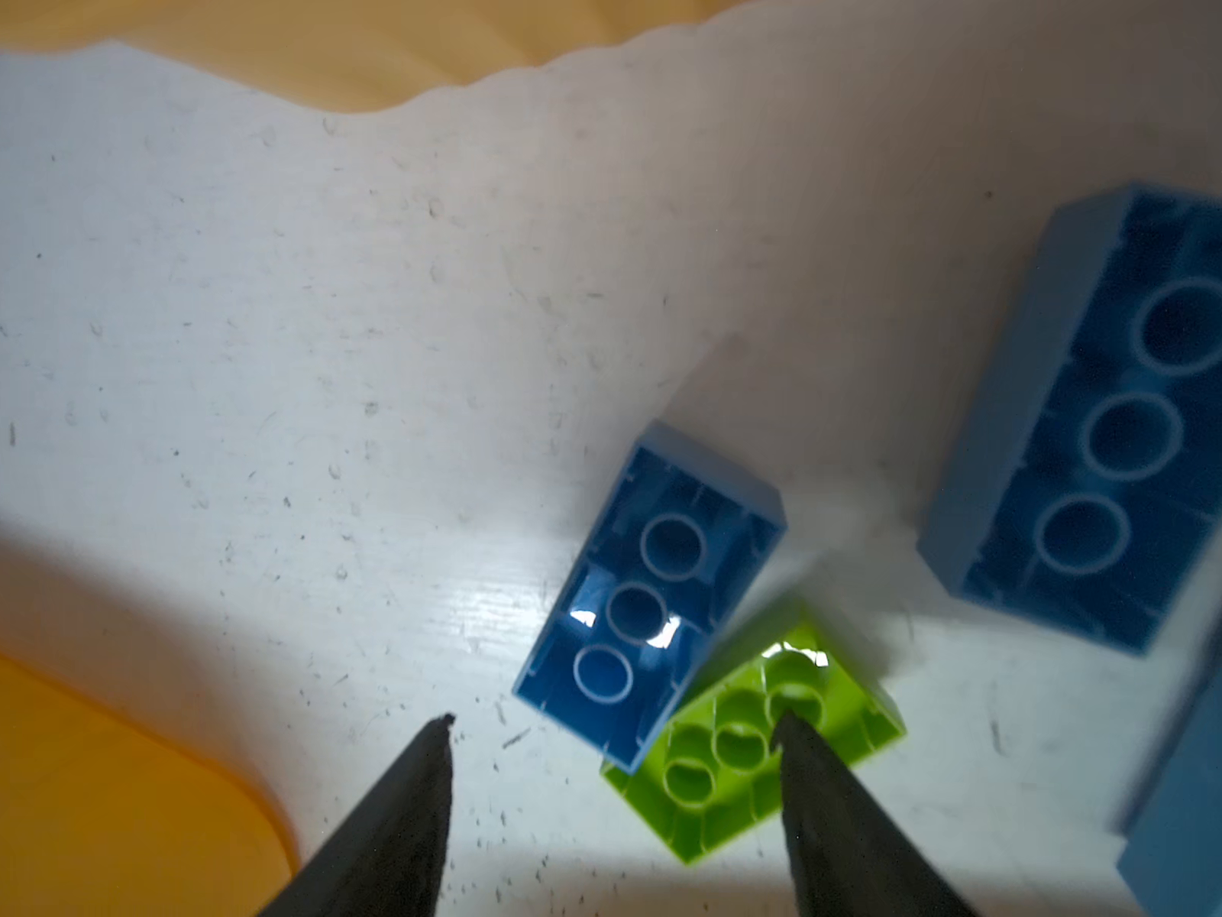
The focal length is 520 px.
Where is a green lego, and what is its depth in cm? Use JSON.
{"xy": [699, 791], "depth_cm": 12.6}
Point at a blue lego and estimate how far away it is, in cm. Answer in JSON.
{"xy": [1183, 303], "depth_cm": 7.7}
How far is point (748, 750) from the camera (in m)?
0.123
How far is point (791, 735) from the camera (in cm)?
8.8
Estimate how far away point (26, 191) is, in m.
0.145
